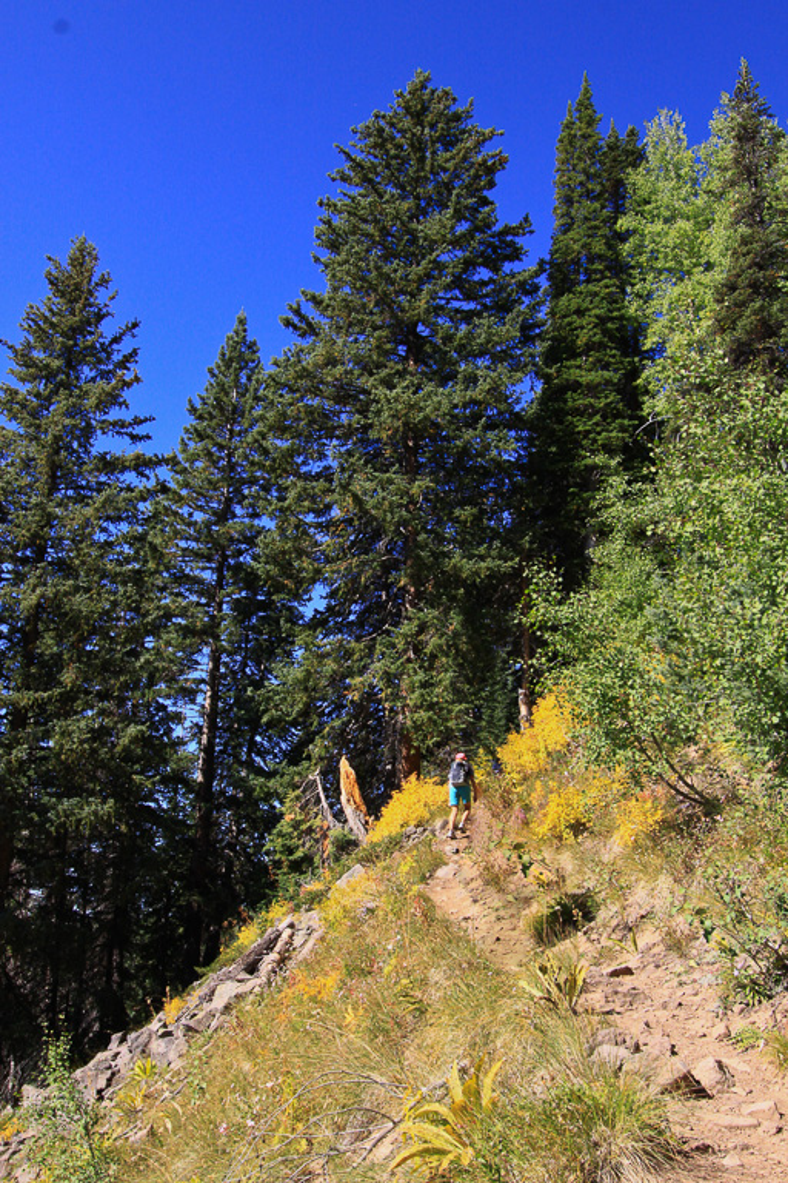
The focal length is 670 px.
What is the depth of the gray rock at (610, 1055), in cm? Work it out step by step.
Edges: (591, 1056), (633, 1056)
Physical size ≈ 25.9 cm
Apparent size = 633 - 591 = 42 px
Distance from the camera = focal length · physical size / apparent size = 670 · 25.9 / 42 = 413.2 cm
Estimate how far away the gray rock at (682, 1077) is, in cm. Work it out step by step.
Edges: (655, 1086), (703, 1086)
Physical size ≈ 28.9 cm
Apparent size = 703 - 655 = 48 px
Distance from the camera = focal length · physical size / apparent size = 670 · 28.9 / 48 = 403.4 cm
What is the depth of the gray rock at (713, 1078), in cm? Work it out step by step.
Edges: (703, 1058), (723, 1091)
Physical size ≈ 24.0 cm
Apparent size = √((723 - 703)² + (1091 - 1058)²) = 39 px
Distance from the camera = focal length · physical size / apparent size = 670 · 24.0 / 39 = 412.3 cm
